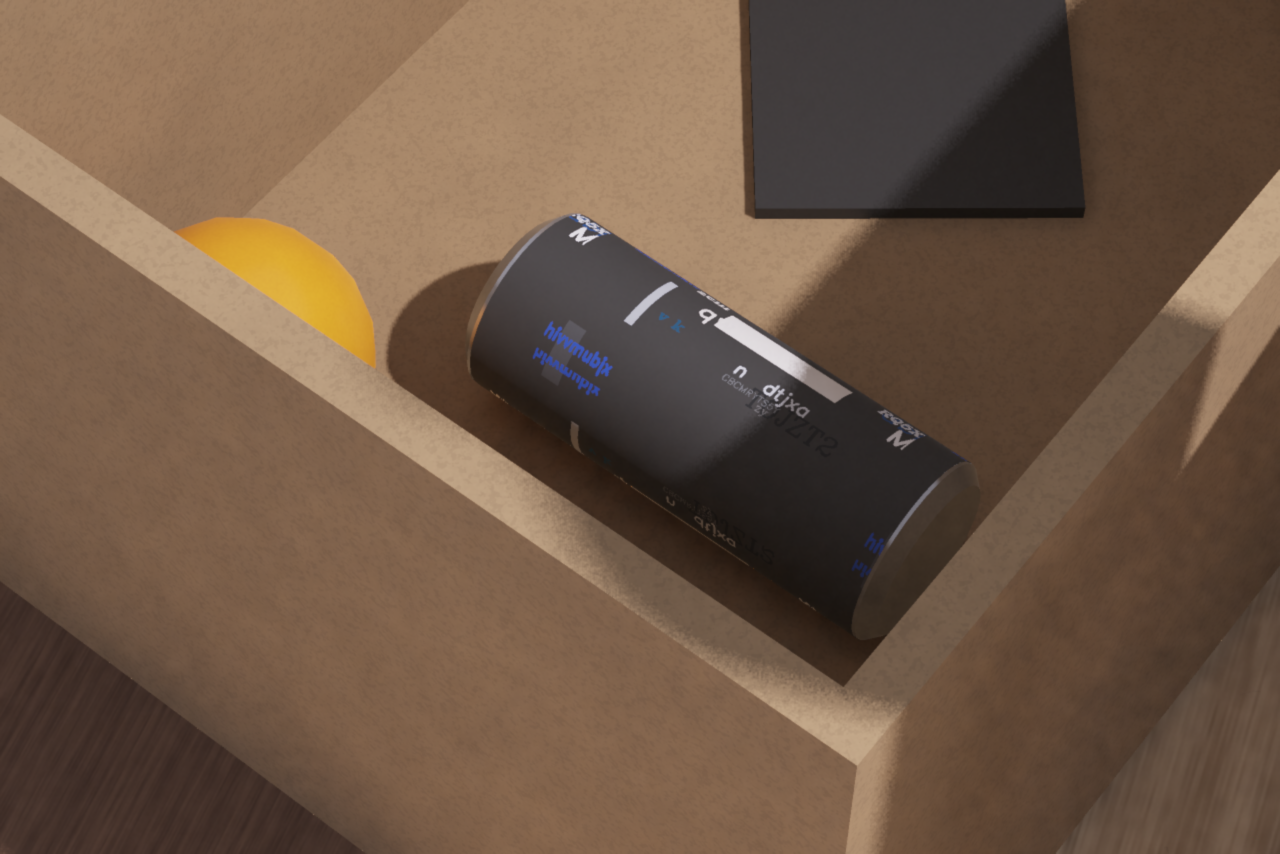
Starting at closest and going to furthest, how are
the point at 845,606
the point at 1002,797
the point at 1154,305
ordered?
the point at 1002,797, the point at 845,606, the point at 1154,305

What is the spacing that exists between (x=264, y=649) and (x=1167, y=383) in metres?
0.234

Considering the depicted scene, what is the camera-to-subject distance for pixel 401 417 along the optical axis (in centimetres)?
61.8

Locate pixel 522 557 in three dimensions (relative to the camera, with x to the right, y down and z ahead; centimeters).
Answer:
(-2.2, 2.5, 61.1)

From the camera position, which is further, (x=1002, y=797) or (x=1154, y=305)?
(x=1154, y=305)

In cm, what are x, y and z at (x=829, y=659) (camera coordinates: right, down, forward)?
(4.9, 6.0, 83.5)

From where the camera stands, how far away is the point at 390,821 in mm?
778

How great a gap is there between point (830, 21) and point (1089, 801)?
256mm

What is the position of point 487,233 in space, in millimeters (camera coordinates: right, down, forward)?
(-43, -54, 907)

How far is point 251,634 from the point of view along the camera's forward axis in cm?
74.7

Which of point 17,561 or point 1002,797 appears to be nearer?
point 1002,797

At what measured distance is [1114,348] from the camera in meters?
0.887

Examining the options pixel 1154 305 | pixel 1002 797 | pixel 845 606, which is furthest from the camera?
pixel 1154 305

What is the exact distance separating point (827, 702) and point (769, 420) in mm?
232

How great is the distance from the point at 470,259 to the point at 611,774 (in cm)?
27.2

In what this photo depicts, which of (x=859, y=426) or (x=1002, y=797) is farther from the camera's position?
(x=859, y=426)

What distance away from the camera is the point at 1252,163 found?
36.23 inches

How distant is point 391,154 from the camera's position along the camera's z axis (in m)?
0.921

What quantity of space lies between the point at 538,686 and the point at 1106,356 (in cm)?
28.5

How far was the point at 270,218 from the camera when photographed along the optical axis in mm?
909

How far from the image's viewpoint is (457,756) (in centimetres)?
71.4

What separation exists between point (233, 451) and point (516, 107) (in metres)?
0.281

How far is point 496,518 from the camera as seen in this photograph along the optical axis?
60.6cm
